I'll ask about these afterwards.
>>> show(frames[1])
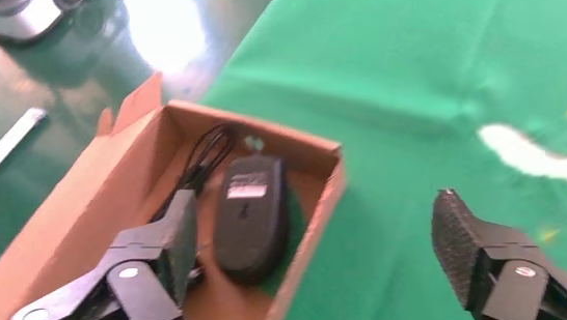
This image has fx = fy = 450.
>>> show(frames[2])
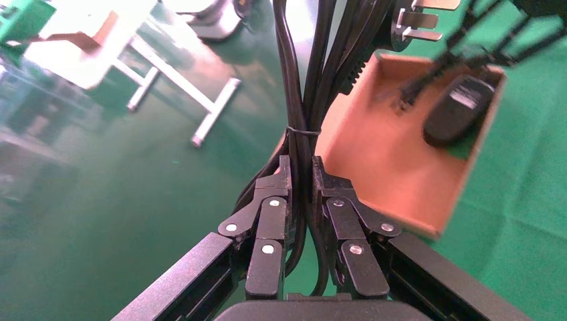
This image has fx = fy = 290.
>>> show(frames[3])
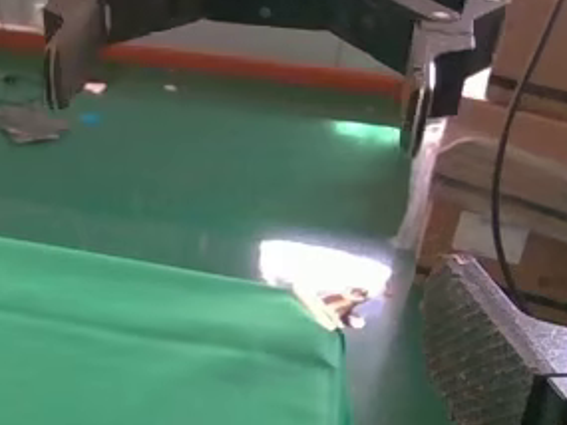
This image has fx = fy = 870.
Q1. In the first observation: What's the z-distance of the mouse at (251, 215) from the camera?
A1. About 33.8 cm.

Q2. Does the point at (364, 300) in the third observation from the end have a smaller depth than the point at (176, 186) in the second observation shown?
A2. Yes.

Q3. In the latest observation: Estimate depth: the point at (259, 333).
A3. About 84.1 cm.

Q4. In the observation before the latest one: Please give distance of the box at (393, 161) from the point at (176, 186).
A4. About 43.4 cm.

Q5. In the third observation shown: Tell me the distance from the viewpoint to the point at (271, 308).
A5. About 87.9 cm.

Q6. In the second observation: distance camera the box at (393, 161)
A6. About 42.6 cm.

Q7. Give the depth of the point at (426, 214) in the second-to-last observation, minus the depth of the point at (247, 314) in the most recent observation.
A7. -48.0 cm.

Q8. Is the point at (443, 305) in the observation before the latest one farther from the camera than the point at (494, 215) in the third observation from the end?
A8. No.

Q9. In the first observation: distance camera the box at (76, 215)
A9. About 37.5 cm.

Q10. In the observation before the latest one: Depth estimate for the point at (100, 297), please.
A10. About 60.2 cm.

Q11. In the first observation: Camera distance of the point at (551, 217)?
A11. About 34.2 cm.

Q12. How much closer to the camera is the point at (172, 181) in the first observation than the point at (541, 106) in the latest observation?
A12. 137.2 cm.

